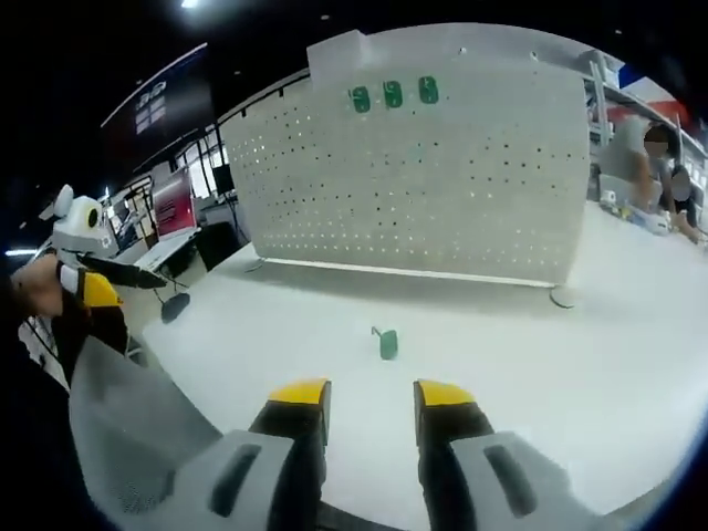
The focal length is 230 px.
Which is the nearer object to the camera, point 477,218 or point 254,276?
point 477,218

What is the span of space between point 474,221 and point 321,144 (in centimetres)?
28.4

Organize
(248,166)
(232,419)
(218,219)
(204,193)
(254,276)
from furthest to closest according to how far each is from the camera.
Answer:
(204,193)
(218,219)
(254,276)
(248,166)
(232,419)

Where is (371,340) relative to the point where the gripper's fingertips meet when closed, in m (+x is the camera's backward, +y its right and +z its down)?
(-0.185, -0.007, 0.039)

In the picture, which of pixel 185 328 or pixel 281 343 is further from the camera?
pixel 185 328

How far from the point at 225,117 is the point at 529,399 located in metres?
5.91

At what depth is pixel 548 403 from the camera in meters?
0.17

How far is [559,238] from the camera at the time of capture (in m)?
0.28

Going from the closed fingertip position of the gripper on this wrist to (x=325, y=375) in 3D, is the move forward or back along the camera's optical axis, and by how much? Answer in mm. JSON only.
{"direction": "forward", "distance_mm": 140}

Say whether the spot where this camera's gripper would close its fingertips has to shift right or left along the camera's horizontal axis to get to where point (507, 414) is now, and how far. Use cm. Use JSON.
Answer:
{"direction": "right", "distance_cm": 13.3}

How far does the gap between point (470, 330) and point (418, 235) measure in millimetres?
177

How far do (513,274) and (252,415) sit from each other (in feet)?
1.46

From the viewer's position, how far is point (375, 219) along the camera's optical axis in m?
0.40

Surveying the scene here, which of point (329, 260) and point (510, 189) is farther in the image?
point (329, 260)

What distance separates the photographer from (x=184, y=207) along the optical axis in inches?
24.40

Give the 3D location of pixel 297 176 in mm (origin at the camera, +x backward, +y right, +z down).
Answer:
(-410, -137, -183)

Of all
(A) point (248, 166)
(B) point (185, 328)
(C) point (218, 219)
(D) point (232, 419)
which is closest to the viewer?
(D) point (232, 419)

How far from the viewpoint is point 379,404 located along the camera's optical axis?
225 mm

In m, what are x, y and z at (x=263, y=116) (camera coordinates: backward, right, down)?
(-0.357, -0.208, -0.309)

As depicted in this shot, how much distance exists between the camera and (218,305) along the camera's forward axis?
440 mm

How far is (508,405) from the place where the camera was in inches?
7.34

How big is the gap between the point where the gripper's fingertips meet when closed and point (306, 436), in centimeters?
7.7

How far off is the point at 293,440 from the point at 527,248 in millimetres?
392

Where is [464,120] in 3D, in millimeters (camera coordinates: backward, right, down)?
(-255, 133, -210)

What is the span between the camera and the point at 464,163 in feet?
0.95

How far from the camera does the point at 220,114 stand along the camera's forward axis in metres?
3.48
